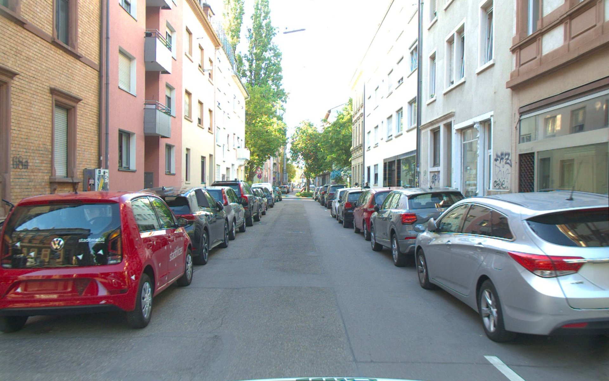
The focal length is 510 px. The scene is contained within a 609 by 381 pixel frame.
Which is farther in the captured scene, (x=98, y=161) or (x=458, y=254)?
(x=98, y=161)

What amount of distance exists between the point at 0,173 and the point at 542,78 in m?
12.3

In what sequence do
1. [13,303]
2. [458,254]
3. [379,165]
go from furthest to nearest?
1. [379,165]
2. [458,254]
3. [13,303]

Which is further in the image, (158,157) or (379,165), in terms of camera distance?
(379,165)

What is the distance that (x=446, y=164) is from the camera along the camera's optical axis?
66.6ft

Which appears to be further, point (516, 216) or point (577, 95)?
point (577, 95)

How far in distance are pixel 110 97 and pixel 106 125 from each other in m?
0.92

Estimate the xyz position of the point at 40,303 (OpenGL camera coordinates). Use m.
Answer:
(-2.76, -1.14, -5.26)

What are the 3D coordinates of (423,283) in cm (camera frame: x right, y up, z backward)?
(187, -151, -844)

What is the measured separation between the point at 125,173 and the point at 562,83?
14094mm

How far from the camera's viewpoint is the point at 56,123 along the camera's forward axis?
13.2 m

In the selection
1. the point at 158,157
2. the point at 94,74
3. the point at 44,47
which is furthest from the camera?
the point at 158,157

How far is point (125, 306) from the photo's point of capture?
530 cm

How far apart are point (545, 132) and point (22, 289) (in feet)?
37.3

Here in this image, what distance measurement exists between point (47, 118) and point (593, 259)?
12293 millimetres

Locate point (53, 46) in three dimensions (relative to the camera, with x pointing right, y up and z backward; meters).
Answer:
(-6.40, 3.36, -12.81)

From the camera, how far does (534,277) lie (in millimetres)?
4805

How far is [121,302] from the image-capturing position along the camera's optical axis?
5.31 m

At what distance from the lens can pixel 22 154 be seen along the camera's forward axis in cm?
1150

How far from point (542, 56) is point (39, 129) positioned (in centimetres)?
1207

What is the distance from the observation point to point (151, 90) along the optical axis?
22.6 m

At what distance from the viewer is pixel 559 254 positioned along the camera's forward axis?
15.3ft

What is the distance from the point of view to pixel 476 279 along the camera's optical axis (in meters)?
6.06
